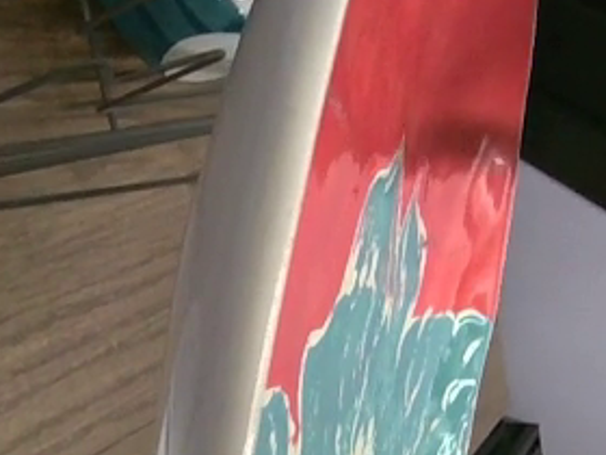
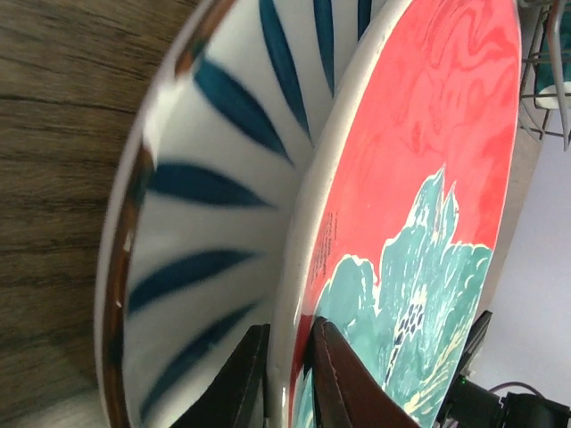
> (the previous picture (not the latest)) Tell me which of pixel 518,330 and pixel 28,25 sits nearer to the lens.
pixel 28,25
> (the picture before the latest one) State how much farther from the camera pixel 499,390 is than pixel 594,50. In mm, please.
approx. 534 millimeters
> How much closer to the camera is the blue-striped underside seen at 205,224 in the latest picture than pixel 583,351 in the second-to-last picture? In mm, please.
732 millimeters
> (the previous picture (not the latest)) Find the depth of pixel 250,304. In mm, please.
approx. 71 millimeters
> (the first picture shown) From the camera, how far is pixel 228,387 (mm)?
approx. 70 millimeters
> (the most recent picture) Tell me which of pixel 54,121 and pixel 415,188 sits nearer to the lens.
pixel 54,121
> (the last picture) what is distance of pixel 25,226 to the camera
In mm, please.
approx. 64 millimeters
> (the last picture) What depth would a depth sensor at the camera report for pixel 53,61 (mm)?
approx. 60 millimeters
